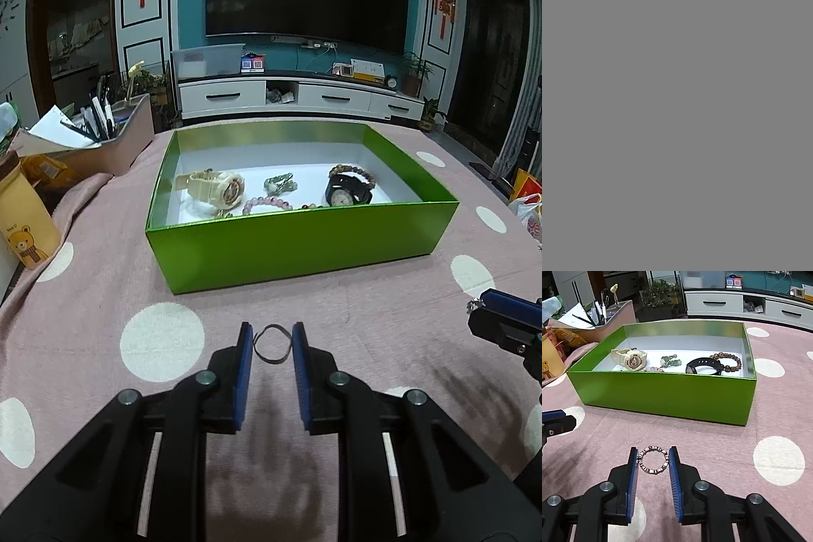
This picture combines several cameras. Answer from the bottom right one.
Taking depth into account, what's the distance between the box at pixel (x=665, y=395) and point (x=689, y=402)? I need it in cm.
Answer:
The segment joining the box at pixel (x=665, y=395) and point (x=689, y=402) has a length of 3.1 cm.
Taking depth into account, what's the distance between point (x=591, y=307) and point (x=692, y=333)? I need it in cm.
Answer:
The segment joining point (x=591, y=307) and point (x=692, y=333) has a length of 46.4 cm.
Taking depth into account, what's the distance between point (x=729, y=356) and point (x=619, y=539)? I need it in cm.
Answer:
The segment joining point (x=729, y=356) and point (x=619, y=539) has a length of 35.4 cm.
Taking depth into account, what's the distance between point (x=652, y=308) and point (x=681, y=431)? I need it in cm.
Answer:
The segment joining point (x=652, y=308) and point (x=681, y=431) has a length of 184.9 cm.
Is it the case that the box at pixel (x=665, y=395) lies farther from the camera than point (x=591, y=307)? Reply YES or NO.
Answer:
NO
